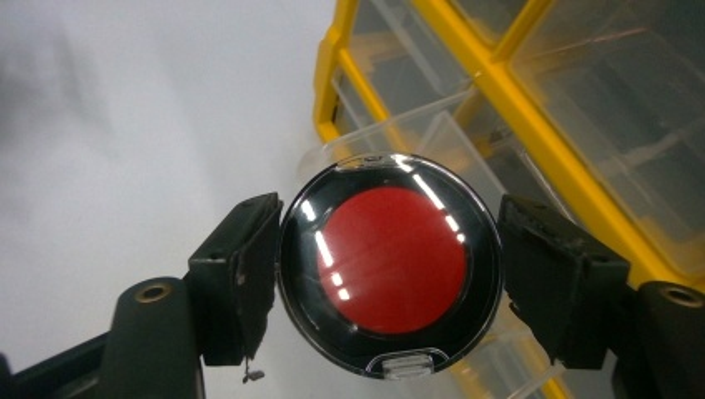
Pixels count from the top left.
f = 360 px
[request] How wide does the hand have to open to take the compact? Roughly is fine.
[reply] To fit around the compact, the fingers should spread 0.05 m.
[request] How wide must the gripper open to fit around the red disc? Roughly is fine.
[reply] The red disc has a width of 0.03 m.
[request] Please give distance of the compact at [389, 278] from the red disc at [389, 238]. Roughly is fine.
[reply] Taking depth into account, the compact at [389, 278] and the red disc at [389, 238] are 0.01 m apart.
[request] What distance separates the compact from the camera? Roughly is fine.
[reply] From the look of it, the compact is 0.08 m from the camera.
